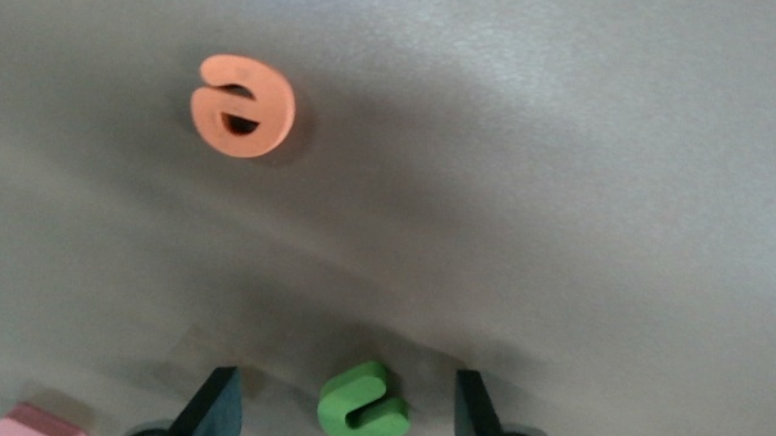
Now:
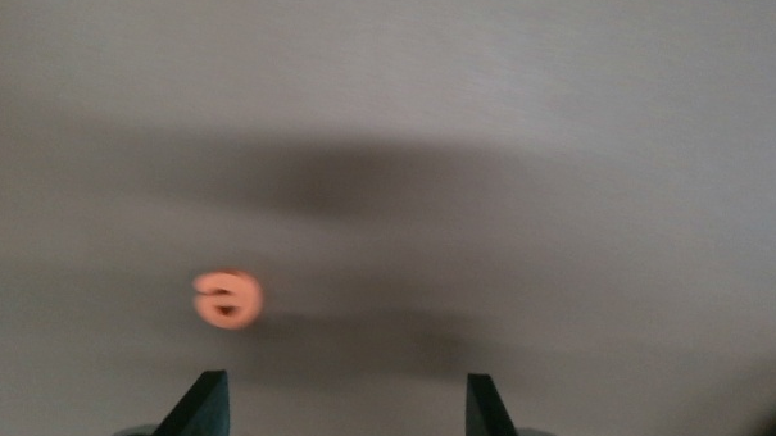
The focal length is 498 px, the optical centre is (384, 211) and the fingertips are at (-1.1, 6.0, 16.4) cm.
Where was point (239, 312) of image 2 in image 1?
[256, 131]
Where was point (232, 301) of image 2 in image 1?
[250, 112]
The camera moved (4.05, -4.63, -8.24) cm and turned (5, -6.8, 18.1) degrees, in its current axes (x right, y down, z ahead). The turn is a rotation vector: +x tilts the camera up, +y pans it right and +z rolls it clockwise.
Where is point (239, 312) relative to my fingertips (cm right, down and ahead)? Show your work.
In image 1: (256, 131)
Lens distortion: small
Corrected for the turn = (256, 131) rotated by (-5, 6.8, -18.1) degrees = (306, 209)
Shift in y = 209 - 312 = -103 px
Pixels from centre = 209 - 211 = -2 px
Depth = (focal length * move down - pixels from centre * move ahead) / shift = (498 * (-4.63) - (-2) * (-8.24)) / (-103) = (-2305.74 - 16.48) / (-103) = -2322.22 / (-103) = 22.5 cm
Right of the camera = (x - centre x) * depth / focal length = (239 - 384) * 22.5 / 498 = -6.6 cm
Down from the camera = (y - centre y) * depth / focal length = (312 - 211) * 22.5 / 498 = 4.6 cm
From the fingertips = (right, down, depth) - fingertips = (-6.6, 4.6, 22.5) - (-1.1, 6.0, 16.4) = (-5.5, -1.4, 6.1) cm
Would the fingertips close on that exact spot? no
